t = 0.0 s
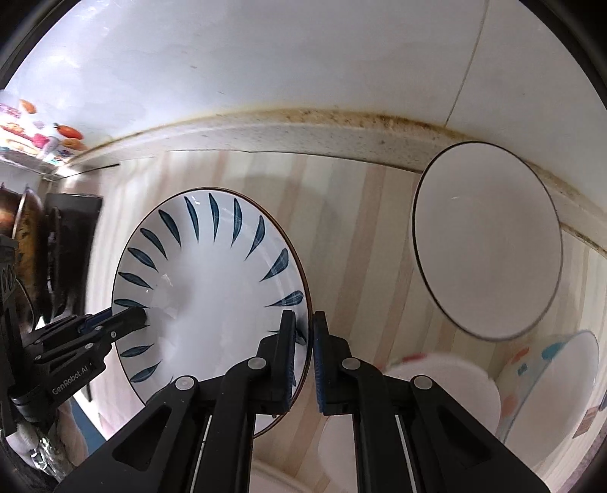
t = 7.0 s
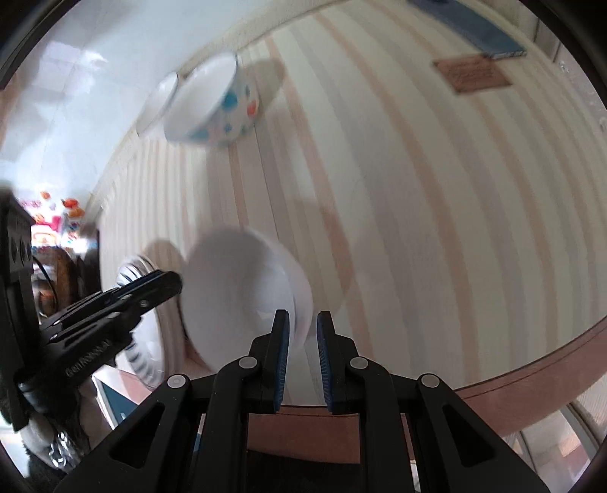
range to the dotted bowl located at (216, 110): 16.7 cm
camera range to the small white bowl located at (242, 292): 18.7 cm
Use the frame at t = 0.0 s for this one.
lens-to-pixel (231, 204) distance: 15.0 cm
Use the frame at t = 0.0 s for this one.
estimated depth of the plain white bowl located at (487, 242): 13.6 cm
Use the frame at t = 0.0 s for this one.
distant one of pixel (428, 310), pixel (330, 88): Pixel (428, 310)
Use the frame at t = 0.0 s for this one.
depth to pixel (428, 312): 14.5 cm
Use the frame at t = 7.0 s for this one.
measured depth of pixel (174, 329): 22.1 cm
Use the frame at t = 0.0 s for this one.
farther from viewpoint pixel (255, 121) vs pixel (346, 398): Pixel (255, 121)
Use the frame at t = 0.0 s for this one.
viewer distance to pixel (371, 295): 15.7 cm
